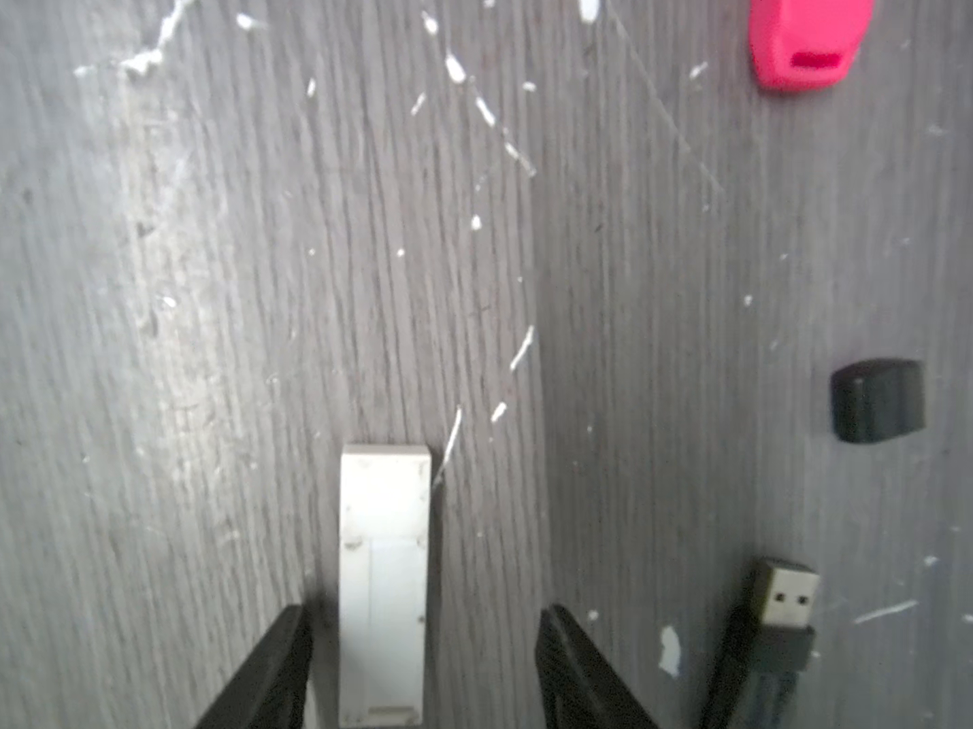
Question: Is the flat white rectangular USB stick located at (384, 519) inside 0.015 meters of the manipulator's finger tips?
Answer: no

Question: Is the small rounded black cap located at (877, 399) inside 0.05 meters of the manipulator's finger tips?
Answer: no

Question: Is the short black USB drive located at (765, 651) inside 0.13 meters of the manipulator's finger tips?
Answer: yes

